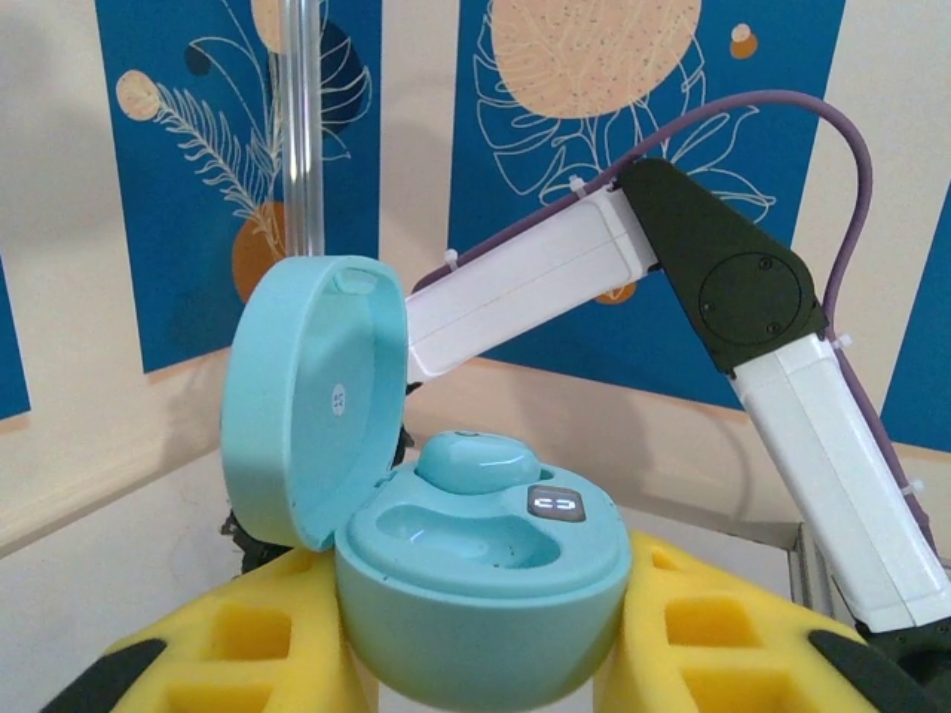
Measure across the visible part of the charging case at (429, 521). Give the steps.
Physical span ≈ 5.7 cm
Edge pixels: (239, 324), (583, 681)
Span in pixels = √((583 - 239)² + (681 - 324)²) = 496 px
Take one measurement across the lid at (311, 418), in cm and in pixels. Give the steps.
Physical span ≈ 3.5 cm
Edge pixels: (297, 547), (329, 256)
Span in pixels = √((329 - 297)² + (547 - 256)²) = 293 px
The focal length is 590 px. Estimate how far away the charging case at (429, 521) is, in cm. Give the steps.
Distance = focal length × physical span / span in pixels = 590 × 5.7 / 496 = 6.8 cm
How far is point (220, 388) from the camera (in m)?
0.80
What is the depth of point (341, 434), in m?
0.09
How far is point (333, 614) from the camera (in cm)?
6.6
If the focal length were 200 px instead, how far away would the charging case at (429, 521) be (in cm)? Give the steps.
Distance = focal length × physical span / span in pixels = 200 × 5.7 / 496 = 2.3 cm
